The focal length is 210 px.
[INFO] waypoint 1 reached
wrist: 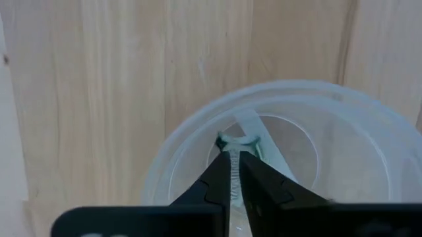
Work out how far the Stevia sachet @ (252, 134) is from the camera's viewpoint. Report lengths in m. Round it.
approximately 0.12 m

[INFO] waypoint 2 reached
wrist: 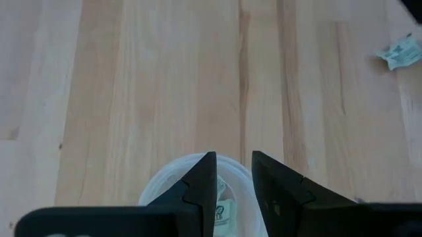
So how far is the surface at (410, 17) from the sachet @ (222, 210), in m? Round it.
approximately 0.33 m

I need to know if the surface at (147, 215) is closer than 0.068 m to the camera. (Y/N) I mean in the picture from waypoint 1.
Y

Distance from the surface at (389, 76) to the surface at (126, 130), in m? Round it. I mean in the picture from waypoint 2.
approximately 0.31 m

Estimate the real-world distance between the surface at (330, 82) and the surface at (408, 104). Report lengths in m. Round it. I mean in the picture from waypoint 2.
approximately 0.09 m

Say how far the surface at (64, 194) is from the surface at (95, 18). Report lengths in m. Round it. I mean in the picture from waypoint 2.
approximately 0.20 m

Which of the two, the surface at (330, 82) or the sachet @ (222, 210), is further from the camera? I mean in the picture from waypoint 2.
the surface at (330, 82)

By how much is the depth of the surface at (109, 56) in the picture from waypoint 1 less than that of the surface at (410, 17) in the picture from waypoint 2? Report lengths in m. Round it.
0.15 m

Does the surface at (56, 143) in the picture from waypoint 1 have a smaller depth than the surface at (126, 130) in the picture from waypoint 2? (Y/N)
Y

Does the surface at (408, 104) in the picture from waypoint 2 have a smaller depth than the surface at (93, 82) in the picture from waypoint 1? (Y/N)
N

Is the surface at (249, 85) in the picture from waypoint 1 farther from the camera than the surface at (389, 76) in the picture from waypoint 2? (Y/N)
N

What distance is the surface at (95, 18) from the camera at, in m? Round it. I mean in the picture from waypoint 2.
approximately 0.25 m

